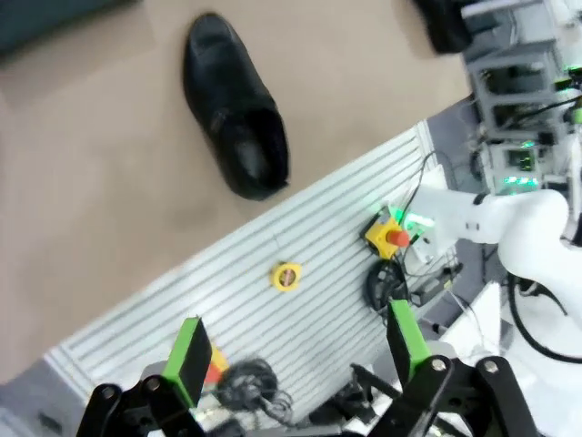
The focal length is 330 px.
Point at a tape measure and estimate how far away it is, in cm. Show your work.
Pixel: (285, 273)
Edges: (285, 262), (285, 291)
Apparent size = 291 - 262 = 29 px
Real size ≈ 6.2 cm
Depth = focal length · real size / apparent size = 330 · 6.2 / 29 = 70.6 cm
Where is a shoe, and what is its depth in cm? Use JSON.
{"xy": [231, 102], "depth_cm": 36.8}
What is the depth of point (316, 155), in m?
0.527
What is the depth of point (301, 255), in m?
0.713
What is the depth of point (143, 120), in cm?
38.8
